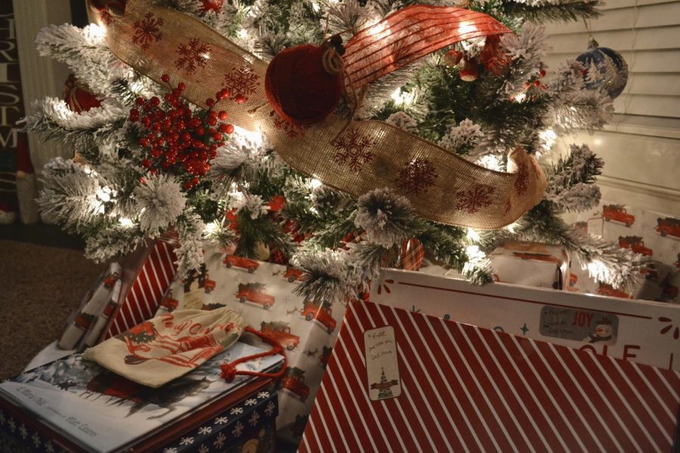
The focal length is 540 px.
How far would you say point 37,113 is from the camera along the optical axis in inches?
35.4

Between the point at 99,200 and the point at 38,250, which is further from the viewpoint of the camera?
the point at 38,250

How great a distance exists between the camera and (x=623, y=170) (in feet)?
4.21

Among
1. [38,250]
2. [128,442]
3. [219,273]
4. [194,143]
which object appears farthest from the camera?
[38,250]

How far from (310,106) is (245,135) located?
0.18m

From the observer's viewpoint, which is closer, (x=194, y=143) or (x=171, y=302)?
(x=194, y=143)

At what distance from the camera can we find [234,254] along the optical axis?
115 centimetres

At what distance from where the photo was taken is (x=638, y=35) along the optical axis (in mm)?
1259

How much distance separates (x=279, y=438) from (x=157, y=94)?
65cm

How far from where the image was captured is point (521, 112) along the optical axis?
0.84 meters

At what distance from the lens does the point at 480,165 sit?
814 millimetres

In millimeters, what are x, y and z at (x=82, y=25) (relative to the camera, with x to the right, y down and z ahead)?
(-1209, -946, 2551)

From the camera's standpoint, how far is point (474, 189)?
790 mm

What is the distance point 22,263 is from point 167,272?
1223mm

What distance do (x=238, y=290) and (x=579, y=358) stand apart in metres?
0.67

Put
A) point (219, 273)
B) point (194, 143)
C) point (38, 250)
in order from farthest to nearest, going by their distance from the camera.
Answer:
point (38, 250) → point (219, 273) → point (194, 143)

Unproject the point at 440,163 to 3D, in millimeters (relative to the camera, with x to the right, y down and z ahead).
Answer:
(144, -91, 780)

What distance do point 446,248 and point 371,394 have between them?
0.82ft

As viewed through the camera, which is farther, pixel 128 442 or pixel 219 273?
pixel 219 273

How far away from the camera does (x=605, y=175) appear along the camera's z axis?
132 cm

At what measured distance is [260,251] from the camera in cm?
116

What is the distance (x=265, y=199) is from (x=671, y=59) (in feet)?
3.09

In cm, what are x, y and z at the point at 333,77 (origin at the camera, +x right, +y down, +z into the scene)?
(-1, -20, 72)
